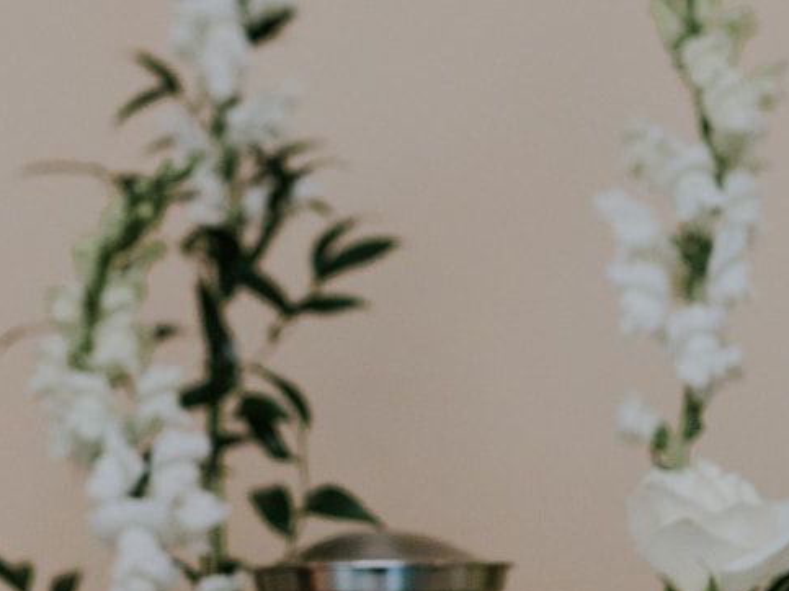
**Question:** How far does the camera sit from the urn lid? Give it in cm. Leave out the unit.
**Answer:** 132

